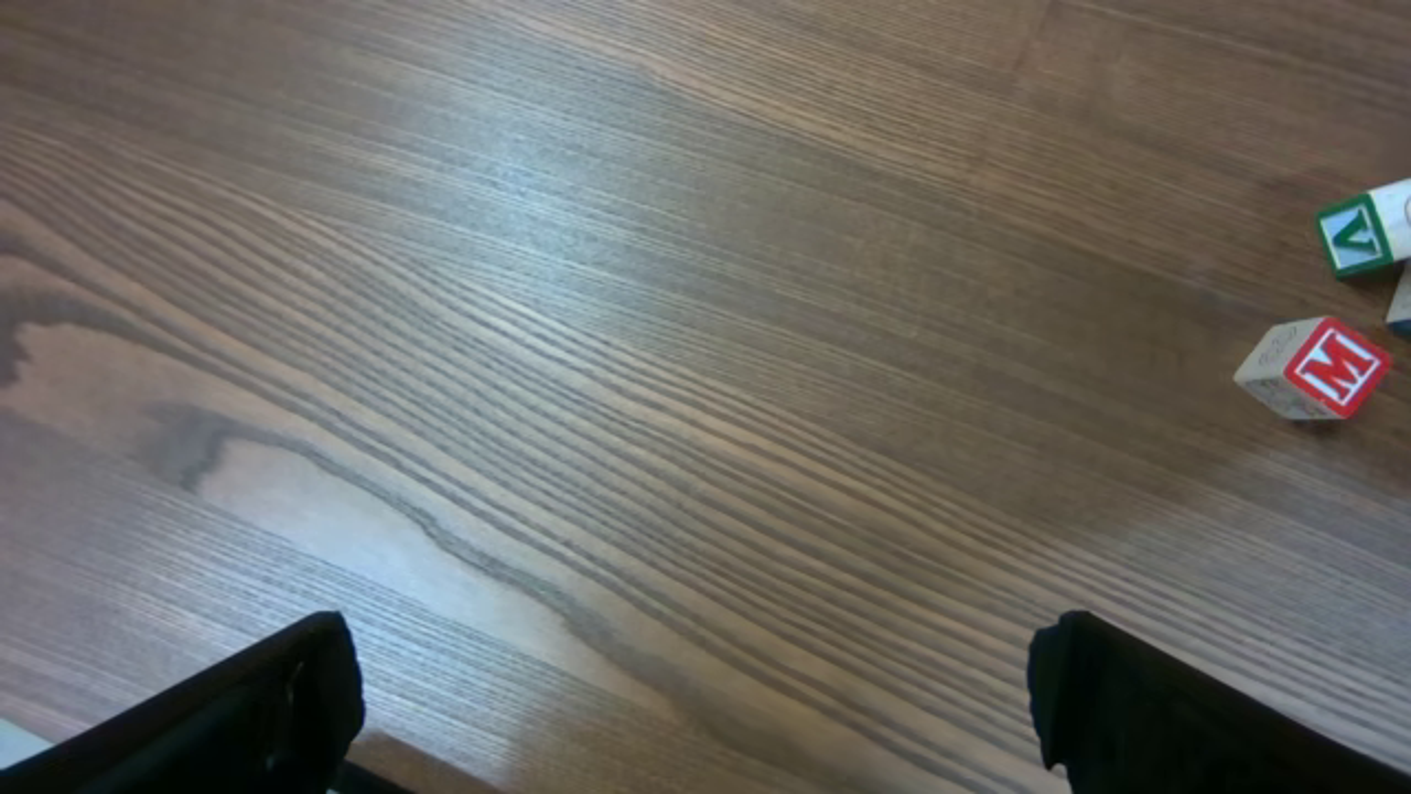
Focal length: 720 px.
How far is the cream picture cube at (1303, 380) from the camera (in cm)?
27.1
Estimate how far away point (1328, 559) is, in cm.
30.0
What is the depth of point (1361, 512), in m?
0.30
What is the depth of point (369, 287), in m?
0.35
